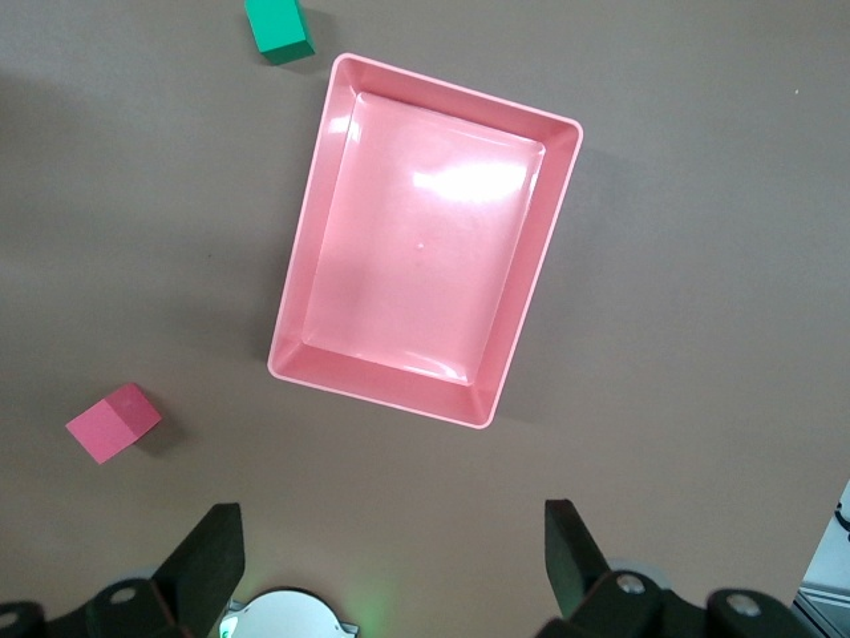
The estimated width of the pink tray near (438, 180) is 9.6 in.
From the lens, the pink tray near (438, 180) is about 22.9 in away.
